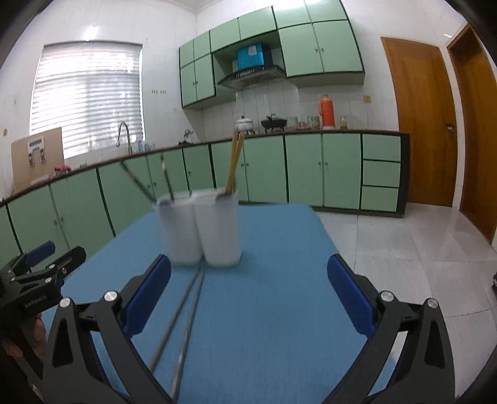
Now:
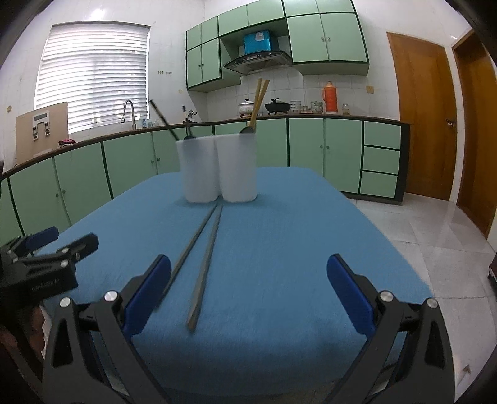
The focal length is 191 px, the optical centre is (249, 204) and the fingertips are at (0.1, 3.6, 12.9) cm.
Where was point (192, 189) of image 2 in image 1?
[174, 251]
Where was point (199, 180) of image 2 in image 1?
[180, 243]
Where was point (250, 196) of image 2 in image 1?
[234, 257]
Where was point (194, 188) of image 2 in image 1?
[177, 249]
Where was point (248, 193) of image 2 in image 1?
[231, 255]
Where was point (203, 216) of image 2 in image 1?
[185, 285]
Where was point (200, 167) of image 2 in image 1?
[179, 232]
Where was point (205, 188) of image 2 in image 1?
[187, 249]
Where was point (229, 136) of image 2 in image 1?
[206, 202]
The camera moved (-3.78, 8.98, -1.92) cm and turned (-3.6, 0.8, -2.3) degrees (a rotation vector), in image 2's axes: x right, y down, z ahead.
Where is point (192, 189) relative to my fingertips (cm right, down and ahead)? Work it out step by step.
In image 1: (174, 251)
Lens distortion: too large to triangulate
Depth ≈ 35.3 cm
Right of the camera ≈ -10.9 cm
Down from the camera ≈ -2.9 cm
From the fingertips = (right, down, depth) - fingertips = (-10.9, -2.9, 35.3) - (0.1, 3.6, 12.9) = (-11.0, -6.5, 22.4) cm
Would closing now pinch that exact spot? no
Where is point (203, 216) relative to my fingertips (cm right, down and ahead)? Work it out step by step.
In image 1: (185, 285)
Lens distortion: too large to triangulate
Depth ≈ 30.3 cm
Right of the camera ≈ -7.5 cm
Down from the camera ≈ 2.0 cm
From the fingertips = (right, down, depth) - fingertips = (-7.5, 2.0, 30.3) - (0.1, 3.6, 12.9) = (-7.6, -1.6, 17.4) cm
Would closing now pinch that exact spot? no
